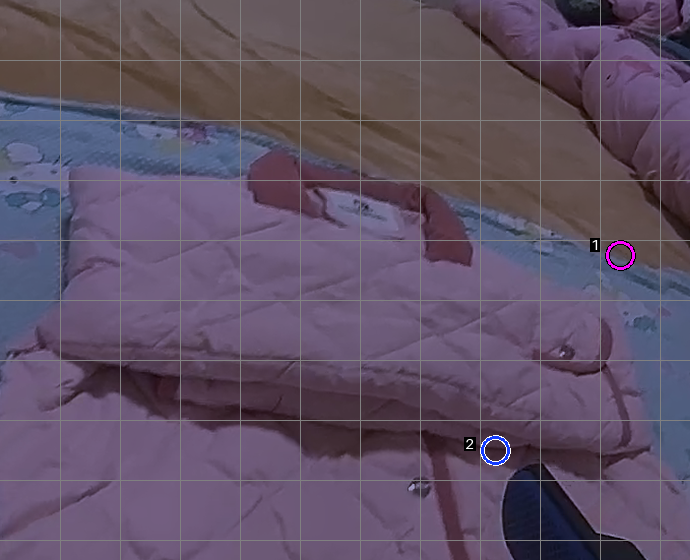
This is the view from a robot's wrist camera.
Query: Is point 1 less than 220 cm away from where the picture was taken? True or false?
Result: True
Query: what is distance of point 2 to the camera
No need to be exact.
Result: The depth is 45 cm.
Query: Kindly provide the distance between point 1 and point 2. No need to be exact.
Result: The distance is about 55 cm.
